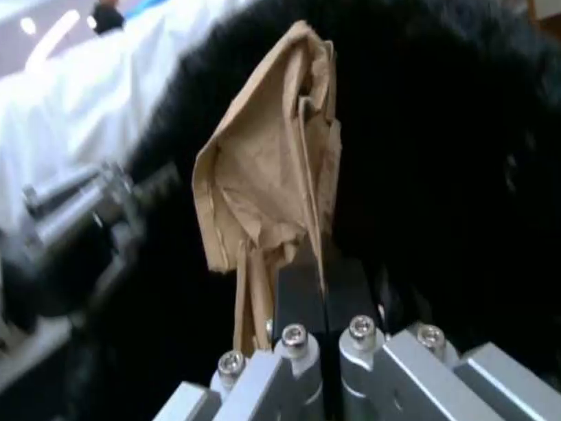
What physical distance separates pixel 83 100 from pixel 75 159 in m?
0.059

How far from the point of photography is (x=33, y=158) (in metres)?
0.434

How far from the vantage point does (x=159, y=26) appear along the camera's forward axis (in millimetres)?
479

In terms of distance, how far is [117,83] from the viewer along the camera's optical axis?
452mm

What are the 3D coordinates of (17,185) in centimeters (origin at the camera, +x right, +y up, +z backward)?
(-32.9, 2.4, -43.3)

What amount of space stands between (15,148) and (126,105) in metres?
0.137

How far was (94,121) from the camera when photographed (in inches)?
17.45

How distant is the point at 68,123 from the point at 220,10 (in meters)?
0.237

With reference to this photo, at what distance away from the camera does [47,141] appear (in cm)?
43.7

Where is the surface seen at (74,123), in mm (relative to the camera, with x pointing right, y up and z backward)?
(-265, 85, -441)

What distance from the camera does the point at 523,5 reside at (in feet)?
1.877

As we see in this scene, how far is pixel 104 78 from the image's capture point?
17.81 inches

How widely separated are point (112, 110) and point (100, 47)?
84 mm

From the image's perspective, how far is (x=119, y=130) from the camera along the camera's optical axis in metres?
0.449

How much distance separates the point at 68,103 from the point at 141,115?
91 millimetres

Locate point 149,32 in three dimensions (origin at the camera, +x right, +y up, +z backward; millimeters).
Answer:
(-184, 188, -475)

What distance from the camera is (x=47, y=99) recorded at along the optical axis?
17.48 inches

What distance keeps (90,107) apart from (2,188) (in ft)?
0.415
